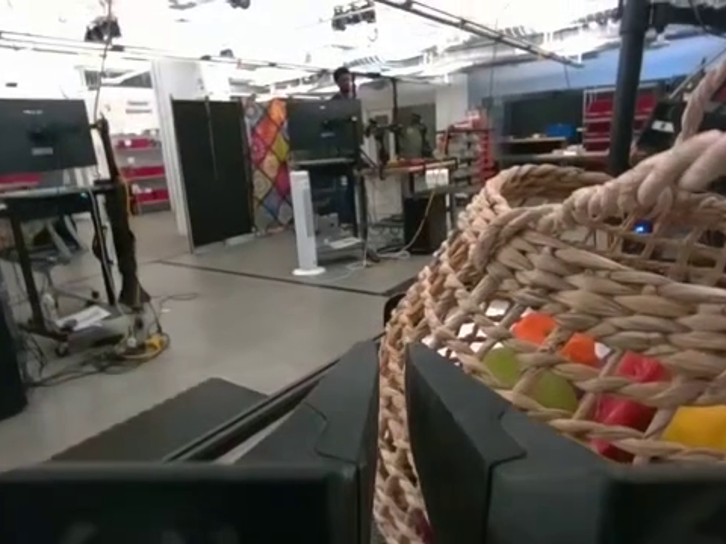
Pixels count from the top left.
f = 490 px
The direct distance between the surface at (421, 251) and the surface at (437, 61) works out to 6.5ft.
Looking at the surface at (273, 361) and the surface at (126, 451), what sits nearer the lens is the surface at (126, 451).
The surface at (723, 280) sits 1.1ft from the camera.
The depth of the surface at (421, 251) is 15.2ft.
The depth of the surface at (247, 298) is 12.1ft.
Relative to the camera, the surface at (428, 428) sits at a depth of 0.3ft.
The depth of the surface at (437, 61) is 16.3ft.
